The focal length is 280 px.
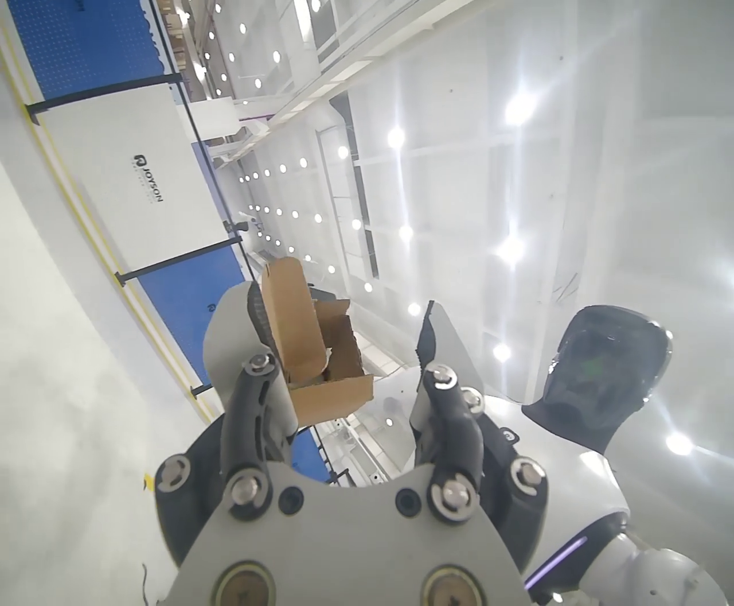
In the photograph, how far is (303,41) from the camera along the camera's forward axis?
441.5 centimetres

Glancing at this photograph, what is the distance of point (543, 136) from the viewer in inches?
119.64

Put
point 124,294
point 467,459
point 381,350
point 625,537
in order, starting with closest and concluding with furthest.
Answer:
point 467,459 < point 625,537 < point 124,294 < point 381,350

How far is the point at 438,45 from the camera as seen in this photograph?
339.6 cm

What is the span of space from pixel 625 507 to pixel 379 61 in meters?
5.506

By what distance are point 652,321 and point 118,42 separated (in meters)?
3.381

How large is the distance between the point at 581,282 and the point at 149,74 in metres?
5.026

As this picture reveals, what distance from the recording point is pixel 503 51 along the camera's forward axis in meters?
2.935

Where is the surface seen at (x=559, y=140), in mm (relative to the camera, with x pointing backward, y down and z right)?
(-2937, -1895, 2367)

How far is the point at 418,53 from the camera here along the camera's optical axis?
11.955 feet

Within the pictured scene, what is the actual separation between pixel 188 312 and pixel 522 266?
4.378 meters

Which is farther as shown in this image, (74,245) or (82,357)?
(74,245)

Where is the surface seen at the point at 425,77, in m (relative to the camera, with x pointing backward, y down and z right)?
(-3.737, -3.273, 1.065)

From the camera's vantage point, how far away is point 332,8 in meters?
3.945

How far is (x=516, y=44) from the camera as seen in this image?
9.200ft

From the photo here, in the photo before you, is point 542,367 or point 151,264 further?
point 542,367

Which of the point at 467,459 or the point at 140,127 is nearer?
the point at 467,459

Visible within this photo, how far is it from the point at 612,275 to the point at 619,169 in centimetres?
120.0

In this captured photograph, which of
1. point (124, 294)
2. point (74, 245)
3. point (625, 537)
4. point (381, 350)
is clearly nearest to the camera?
point (625, 537)

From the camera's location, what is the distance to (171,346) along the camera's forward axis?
2812mm

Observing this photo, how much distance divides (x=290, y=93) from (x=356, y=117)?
166.3cm

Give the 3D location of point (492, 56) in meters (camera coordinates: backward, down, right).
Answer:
(-3.030, -2.972, 1.681)

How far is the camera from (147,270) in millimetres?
2466
